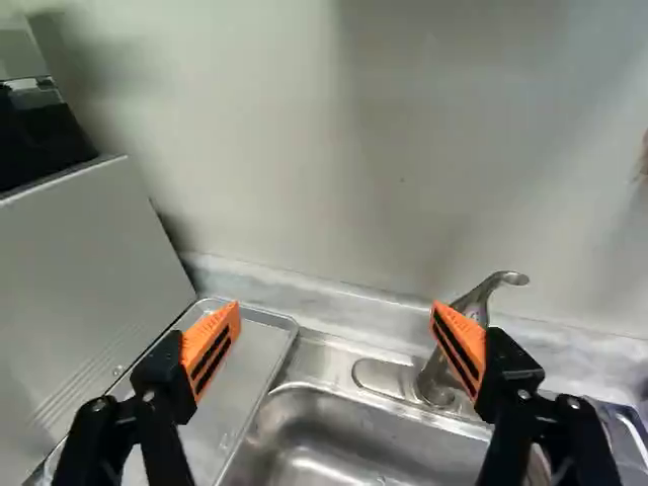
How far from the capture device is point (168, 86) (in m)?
0.332

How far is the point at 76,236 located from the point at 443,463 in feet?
2.054

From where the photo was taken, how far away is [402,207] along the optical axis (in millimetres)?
339

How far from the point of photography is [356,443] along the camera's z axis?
0.438 m

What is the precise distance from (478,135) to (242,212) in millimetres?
365

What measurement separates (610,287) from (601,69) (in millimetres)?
275

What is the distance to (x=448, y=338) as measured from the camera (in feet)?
0.506

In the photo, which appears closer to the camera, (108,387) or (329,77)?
(329,77)

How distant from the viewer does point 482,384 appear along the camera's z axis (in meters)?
0.117

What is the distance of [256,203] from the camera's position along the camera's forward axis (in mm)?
407

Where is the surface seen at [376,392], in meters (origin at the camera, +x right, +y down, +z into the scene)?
(0.069, 0.227, 0.391)

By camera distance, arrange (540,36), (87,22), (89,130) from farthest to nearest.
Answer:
(89,130) > (87,22) > (540,36)

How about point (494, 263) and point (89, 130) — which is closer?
point (494, 263)

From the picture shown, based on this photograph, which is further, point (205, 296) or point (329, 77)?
point (205, 296)

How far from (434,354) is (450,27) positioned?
0.372 metres

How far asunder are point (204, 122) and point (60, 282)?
0.909 ft

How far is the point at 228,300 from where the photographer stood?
1.743 feet

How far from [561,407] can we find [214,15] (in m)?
0.443

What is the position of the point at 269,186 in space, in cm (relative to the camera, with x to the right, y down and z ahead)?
(-10.1, -10.5, 38.1)

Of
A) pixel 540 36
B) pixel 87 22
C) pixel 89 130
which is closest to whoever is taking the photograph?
pixel 540 36

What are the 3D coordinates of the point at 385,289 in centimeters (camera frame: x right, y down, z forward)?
(9.4, 6.5, 43.8)

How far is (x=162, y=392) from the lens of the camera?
105mm

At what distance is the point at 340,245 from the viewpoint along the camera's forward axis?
1.340ft
